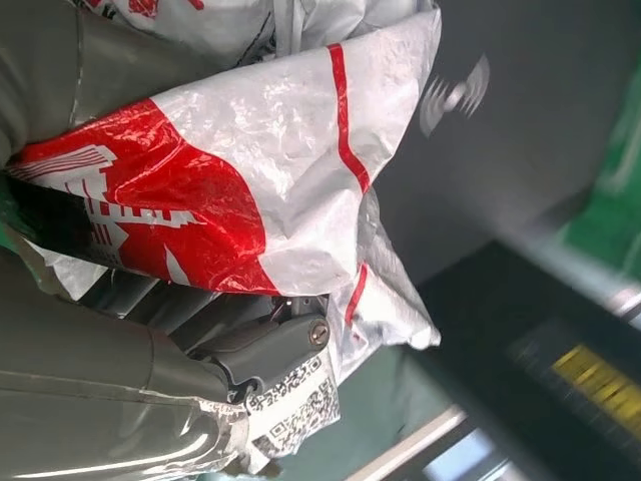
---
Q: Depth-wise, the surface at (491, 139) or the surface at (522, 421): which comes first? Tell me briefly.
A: The surface at (522, 421) is nearer.
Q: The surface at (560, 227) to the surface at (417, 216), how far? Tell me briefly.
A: Around 24.9 cm, point to point.
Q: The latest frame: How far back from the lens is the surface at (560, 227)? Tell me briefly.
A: Depth: 51.5 cm.
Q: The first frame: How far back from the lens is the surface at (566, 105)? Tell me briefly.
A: Roughly 39.6 cm.
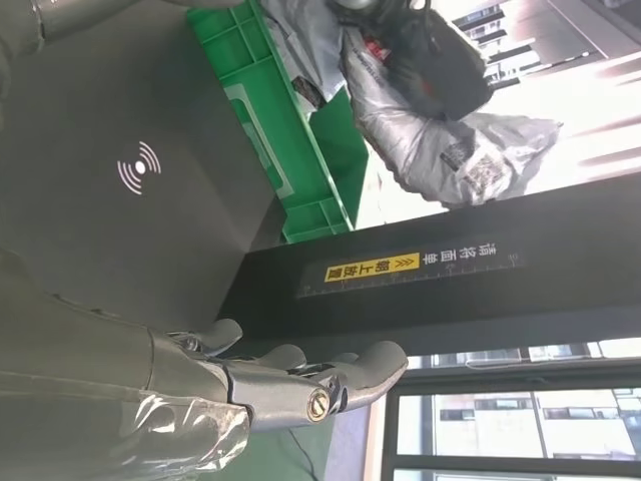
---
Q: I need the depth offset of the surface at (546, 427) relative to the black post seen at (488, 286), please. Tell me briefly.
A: Around 242.6 cm deeper.
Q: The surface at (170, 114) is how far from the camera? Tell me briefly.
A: It's 45.8 cm away.
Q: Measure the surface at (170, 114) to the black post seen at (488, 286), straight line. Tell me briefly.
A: Roughly 35.9 cm.
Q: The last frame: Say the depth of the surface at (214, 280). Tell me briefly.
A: Close to 46.9 cm.
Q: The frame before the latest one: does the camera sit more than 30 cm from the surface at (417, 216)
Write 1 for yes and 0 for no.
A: 1
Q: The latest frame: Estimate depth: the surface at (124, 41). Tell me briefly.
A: Roughly 41.4 cm.
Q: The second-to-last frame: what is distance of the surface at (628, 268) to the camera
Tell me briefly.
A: Its depth is about 50.5 cm.
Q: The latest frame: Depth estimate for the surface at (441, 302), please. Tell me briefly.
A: I'd say 36.2 cm.
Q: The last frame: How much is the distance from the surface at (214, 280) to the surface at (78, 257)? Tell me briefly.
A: Close to 16.9 cm.
